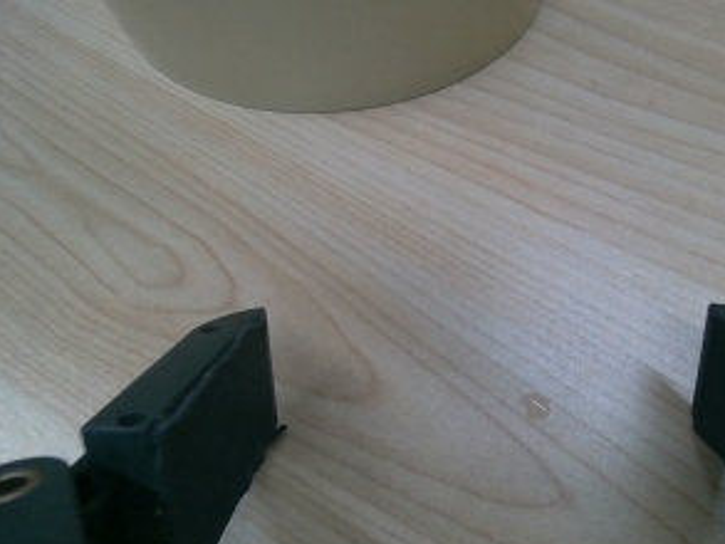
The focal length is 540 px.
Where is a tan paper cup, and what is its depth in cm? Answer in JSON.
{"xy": [268, 55], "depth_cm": 12.6}
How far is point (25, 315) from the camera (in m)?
0.11
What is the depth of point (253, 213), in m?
0.13
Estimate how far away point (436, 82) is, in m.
0.14
